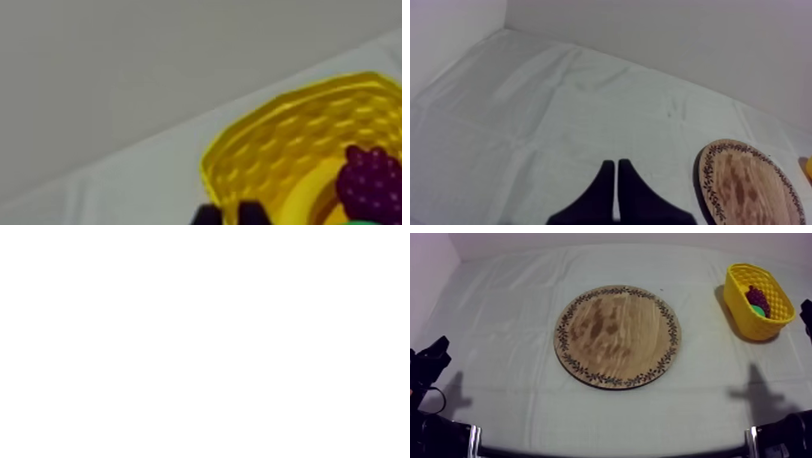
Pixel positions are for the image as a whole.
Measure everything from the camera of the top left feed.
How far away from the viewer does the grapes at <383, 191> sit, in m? approximately 0.377 meters
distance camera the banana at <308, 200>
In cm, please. approximately 41.3 centimeters
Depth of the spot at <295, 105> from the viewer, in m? approximately 0.441 meters
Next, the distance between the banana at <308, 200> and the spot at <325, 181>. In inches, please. approximately 1.1 inches
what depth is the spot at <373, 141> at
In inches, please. approximately 17.5 inches
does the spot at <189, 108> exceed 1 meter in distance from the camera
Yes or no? no
